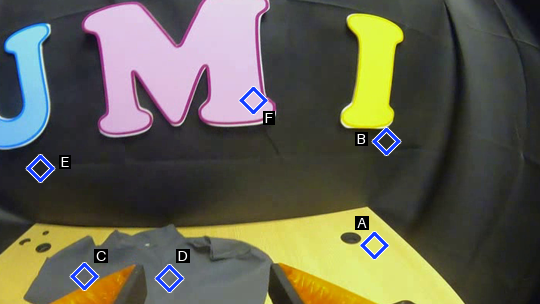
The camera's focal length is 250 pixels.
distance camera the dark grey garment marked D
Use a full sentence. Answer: Relative to the camera, the dark grey garment marked D sits at a depth of 0.409 metres.
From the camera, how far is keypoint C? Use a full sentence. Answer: Relative to the camera, keypoint C sits at a depth of 0.344 metres.
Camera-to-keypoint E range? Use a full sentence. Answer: Judging by eye, keypoint E is 0.393 metres from the camera.
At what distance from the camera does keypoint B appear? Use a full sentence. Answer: The distance from the camera to keypoint B is 0.594 metres.
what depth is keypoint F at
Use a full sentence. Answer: Keypoint F sits 0.456 metres from the camera.
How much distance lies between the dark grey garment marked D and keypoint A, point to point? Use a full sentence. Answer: A string stretched from the dark grey garment marked D to keypoint A would measure 0.480 metres.
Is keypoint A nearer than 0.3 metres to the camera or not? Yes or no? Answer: no
